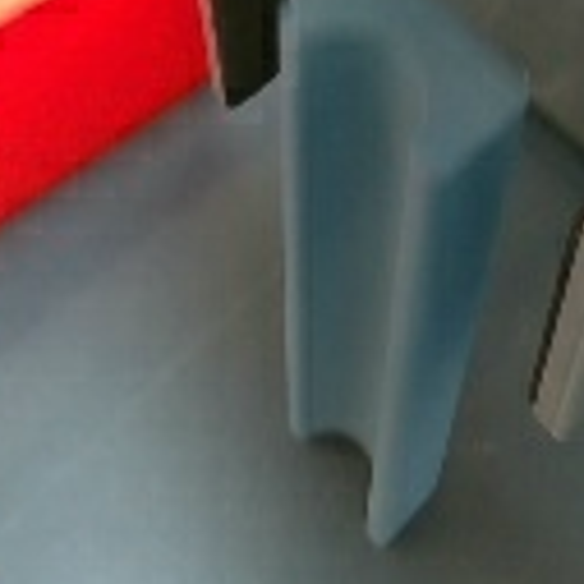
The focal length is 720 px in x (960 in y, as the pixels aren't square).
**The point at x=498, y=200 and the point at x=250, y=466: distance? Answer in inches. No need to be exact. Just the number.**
4

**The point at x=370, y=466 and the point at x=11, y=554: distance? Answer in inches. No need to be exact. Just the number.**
4

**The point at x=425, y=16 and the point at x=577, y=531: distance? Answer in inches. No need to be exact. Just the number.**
5

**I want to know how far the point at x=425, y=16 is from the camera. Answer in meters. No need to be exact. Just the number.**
0.12

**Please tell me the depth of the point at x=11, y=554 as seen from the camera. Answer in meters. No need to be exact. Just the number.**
0.19

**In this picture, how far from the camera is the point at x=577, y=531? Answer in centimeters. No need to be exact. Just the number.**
18

